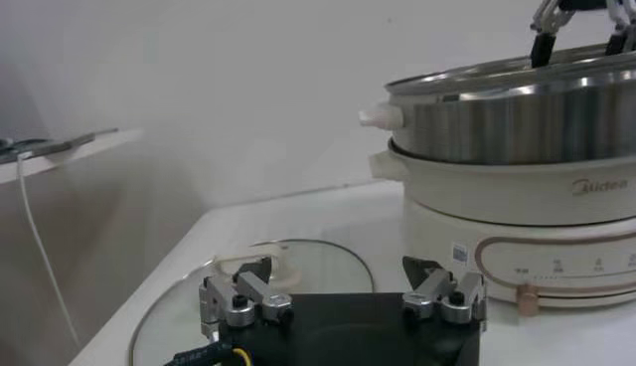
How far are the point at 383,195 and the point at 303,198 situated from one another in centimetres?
17.6

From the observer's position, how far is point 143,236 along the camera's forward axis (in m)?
0.81

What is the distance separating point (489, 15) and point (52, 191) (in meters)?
1.04

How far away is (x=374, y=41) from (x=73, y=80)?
64.2cm

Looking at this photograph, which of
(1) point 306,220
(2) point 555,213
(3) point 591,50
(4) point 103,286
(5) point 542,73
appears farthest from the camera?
(4) point 103,286

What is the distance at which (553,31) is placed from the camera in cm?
39.1

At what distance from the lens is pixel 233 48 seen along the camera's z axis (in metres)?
0.67

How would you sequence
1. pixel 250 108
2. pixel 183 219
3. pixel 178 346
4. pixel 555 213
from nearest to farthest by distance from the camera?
pixel 555 213 → pixel 178 346 → pixel 250 108 → pixel 183 219

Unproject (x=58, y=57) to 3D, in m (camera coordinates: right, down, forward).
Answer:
(-0.547, -0.275, 0.683)

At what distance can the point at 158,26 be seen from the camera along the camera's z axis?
65.8 centimetres

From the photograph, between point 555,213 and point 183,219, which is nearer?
point 555,213

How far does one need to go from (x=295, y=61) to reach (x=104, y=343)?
0.57 meters

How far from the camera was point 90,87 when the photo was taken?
0.70 m

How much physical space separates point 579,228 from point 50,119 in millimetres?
949

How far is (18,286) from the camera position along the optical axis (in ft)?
2.85

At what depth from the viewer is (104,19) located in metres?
0.66

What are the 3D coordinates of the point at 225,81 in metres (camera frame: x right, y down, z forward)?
(-0.196, -0.225, 0.688)

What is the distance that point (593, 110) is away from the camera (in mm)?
232

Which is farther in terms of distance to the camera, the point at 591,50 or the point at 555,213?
the point at 591,50

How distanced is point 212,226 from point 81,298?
51.2 cm

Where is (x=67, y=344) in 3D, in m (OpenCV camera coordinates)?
(-0.715, 0.444, 0.925)

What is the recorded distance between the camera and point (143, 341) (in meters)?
0.36

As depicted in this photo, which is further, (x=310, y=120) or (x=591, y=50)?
(x=310, y=120)
